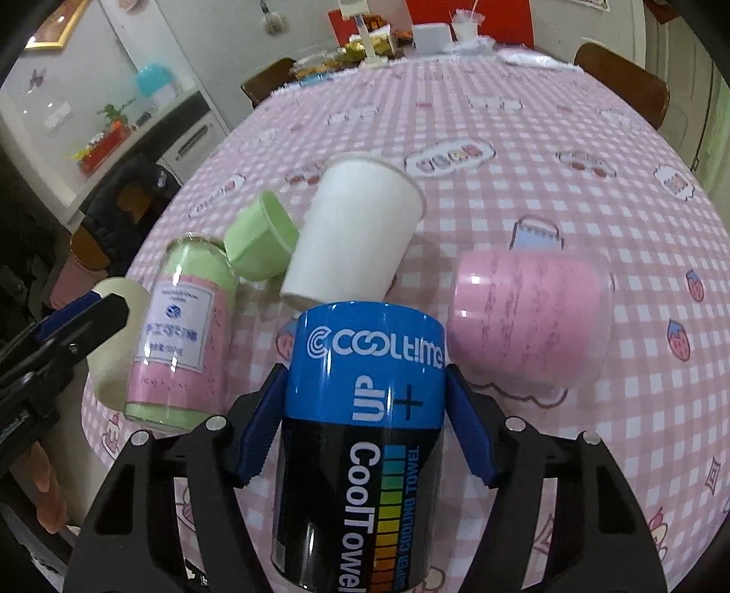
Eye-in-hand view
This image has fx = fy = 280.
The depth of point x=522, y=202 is 18.8 cm.
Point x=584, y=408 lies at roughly 10.9 cm from the camera.
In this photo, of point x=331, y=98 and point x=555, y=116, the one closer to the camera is point x=555, y=116.
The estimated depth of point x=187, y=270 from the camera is 15.7 cm.
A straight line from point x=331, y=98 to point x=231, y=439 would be 54.8 cm long.
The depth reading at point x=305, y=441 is 8.1 cm.
